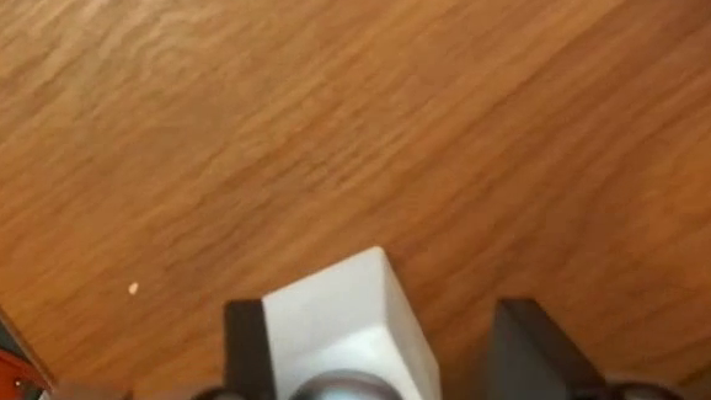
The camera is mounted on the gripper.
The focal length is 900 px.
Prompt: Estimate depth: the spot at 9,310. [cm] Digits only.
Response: 22.8

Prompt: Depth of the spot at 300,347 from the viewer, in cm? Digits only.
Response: 18.2

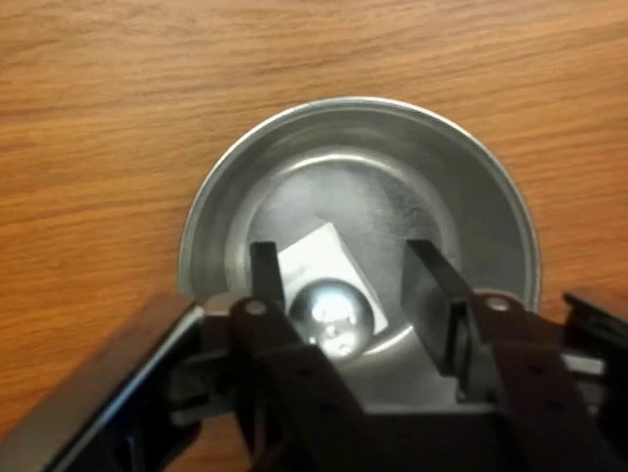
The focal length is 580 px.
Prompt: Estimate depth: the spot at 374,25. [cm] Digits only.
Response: 24.0

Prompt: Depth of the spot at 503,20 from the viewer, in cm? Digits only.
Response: 24.3

